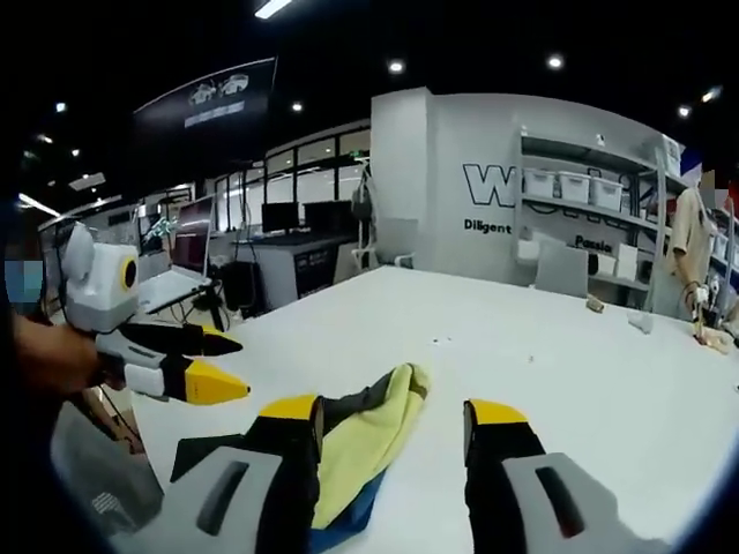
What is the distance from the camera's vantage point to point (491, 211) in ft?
7.66

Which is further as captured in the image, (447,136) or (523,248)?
(447,136)

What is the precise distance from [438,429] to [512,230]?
8.160ft

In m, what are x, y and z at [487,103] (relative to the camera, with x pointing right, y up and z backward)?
(1.154, 2.079, -1.948)

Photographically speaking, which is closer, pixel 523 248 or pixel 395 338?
pixel 395 338

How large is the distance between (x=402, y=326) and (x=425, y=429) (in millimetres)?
336

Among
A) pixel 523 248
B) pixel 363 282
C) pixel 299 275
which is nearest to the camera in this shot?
pixel 363 282

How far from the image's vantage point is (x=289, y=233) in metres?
2.83

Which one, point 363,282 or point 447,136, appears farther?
point 447,136

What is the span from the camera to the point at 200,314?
2388 millimetres

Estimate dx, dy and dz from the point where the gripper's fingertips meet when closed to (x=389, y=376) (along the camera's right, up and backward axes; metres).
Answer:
(-0.002, -0.085, -0.249)

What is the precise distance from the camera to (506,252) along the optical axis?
2.37m

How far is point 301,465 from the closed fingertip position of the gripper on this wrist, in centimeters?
7.9

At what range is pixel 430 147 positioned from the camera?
2.27m

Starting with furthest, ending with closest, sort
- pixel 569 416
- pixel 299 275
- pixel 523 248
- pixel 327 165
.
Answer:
pixel 327 165 > pixel 299 275 > pixel 523 248 > pixel 569 416

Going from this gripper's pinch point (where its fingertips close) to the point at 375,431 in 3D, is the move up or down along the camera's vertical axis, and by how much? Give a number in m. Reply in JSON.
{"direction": "down", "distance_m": 0.130}

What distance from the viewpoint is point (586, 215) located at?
5.928 ft

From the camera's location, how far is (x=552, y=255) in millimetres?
1516

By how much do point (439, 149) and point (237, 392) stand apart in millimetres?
2883

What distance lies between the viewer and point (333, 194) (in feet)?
12.29

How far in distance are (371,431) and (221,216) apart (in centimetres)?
706.0

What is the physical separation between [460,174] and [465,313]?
2.21m

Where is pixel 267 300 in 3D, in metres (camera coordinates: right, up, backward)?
(-1.251, -0.119, -2.405)

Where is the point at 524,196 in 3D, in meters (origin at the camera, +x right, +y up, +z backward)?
(1.128, 0.746, -1.627)

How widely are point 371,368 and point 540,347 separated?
40.6 centimetres

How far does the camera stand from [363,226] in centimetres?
269.6

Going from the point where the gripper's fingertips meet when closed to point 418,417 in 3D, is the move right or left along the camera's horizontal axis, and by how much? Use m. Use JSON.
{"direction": "right", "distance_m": 0.041}
